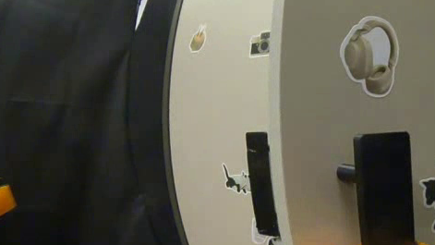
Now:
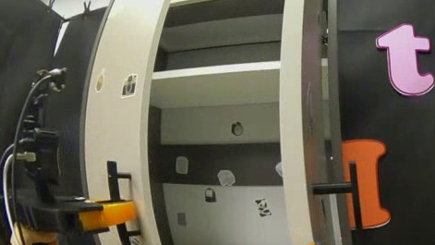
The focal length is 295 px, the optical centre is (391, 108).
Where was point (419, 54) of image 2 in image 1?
out of view
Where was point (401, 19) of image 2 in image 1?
out of view
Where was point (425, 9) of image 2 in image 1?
out of view
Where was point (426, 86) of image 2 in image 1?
out of view
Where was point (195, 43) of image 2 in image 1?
out of view
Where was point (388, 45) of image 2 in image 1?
out of view
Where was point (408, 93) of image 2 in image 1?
out of view
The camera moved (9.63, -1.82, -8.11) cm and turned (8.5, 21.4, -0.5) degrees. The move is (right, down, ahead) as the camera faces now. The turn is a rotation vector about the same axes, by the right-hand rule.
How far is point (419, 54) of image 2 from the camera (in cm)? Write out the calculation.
In image 1: out of view, so can't triangulate
Depth by eye: about 113.1 cm
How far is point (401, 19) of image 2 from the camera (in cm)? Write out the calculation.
In image 1: out of view, so can't triangulate
Depth by eye: about 115.3 cm
